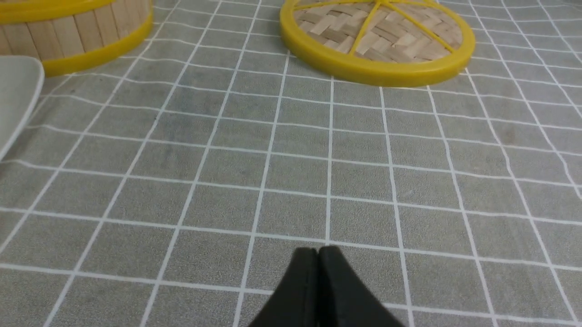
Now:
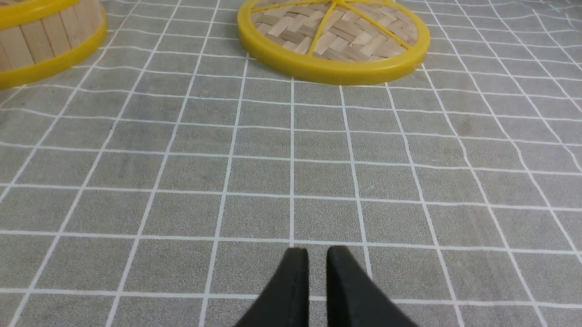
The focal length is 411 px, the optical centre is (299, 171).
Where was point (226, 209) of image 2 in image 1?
[263, 205]
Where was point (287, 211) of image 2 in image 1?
[323, 211]
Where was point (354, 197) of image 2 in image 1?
[392, 201]
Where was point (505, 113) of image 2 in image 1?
[551, 123]
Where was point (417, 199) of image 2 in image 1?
[457, 207]
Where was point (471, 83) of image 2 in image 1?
[516, 90]
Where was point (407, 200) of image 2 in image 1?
[446, 208]
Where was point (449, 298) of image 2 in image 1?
[487, 311]
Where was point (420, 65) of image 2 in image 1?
[463, 69]
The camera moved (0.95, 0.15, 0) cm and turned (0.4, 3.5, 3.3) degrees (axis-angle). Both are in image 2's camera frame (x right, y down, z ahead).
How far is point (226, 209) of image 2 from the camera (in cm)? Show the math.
Match in image 1: (263, 205)
Lens distortion: small
Without the rotation = (263, 205) rotated by (-0.4, -3.5, -3.3) degrees = (240, 211)
Disparity in x = 240 - 226 = 14 px
Pixels from centre = 240 - 299 = -59 px
Depth = (focal length · move right - pixels from centre · move ahead) / disparity = (411 · 0.95 - (-59) · 0) / 14 = (390.45 - 0) / 14 = 390.45 / 14 = 27.9 cm
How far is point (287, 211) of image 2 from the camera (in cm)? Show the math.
Match in image 1: (323, 211)
Lens distortion: small
Without the rotation = (323, 211) rotated by (-0.4, -3.5, -3.3) degrees = (300, 213)
Disparity in x = 300 - 287 = 13 px
Pixels from centre = 300 - 299 = 1 px
Depth = (focal length · move right - pixels from centre · move ahead) / disparity = (411 · 0.95 - 1 · 0) / 13 = (390.45 - 0) / 13 = 390.45 / 13 = 30.0 cm
